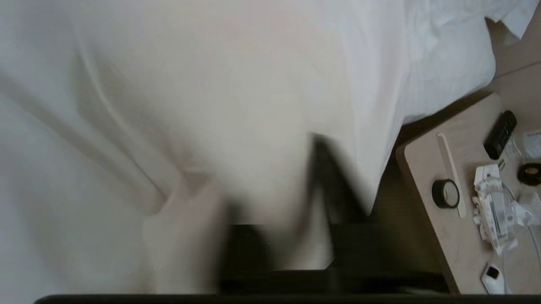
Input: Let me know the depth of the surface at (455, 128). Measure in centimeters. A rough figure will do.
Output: 63
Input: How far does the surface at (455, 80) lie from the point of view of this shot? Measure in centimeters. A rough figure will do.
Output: 53
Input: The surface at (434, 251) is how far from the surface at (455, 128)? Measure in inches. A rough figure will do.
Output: 11
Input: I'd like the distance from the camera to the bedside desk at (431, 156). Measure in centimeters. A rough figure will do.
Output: 56
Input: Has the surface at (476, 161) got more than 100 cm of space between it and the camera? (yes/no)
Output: No
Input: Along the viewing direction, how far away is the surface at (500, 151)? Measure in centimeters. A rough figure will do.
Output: 70
